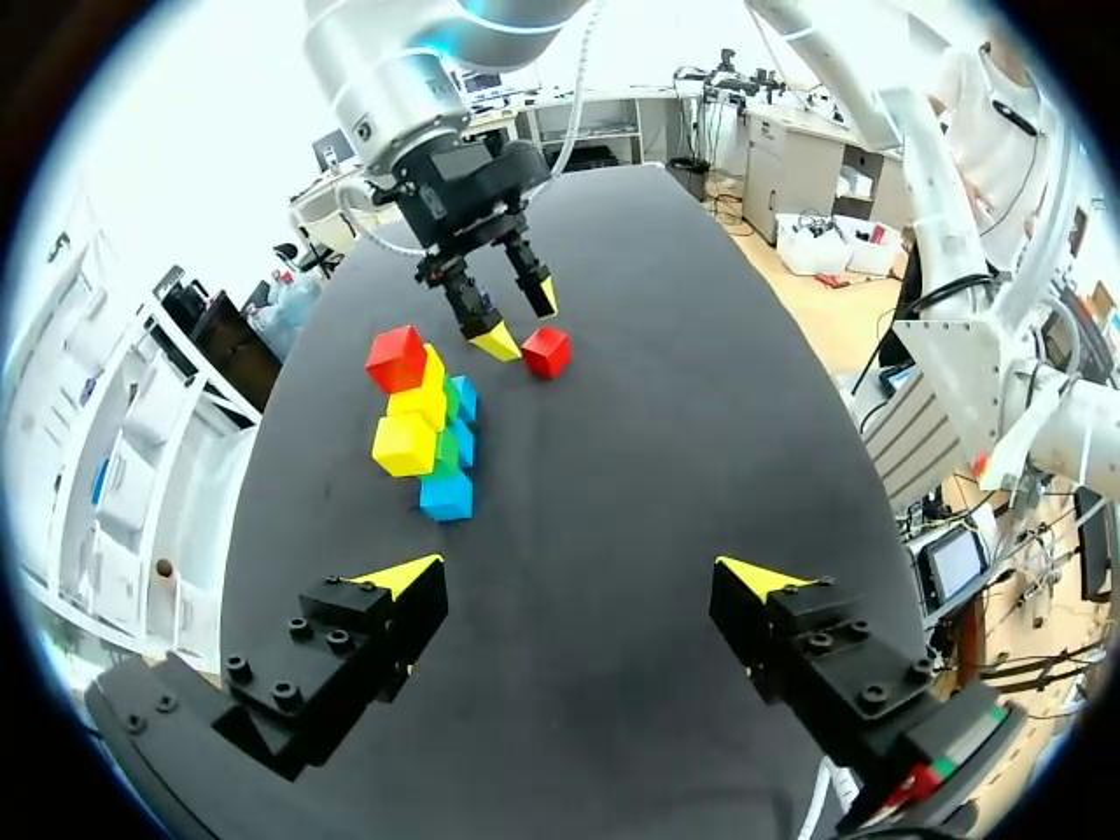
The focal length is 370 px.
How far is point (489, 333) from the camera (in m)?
0.27
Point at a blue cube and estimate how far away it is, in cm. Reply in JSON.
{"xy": [445, 494], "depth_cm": 25.1}
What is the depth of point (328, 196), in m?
2.19
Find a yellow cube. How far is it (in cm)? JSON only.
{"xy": [406, 438], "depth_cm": 21.0}
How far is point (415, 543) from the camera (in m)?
0.27
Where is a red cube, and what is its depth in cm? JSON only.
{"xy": [546, 350], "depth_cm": 31.7}
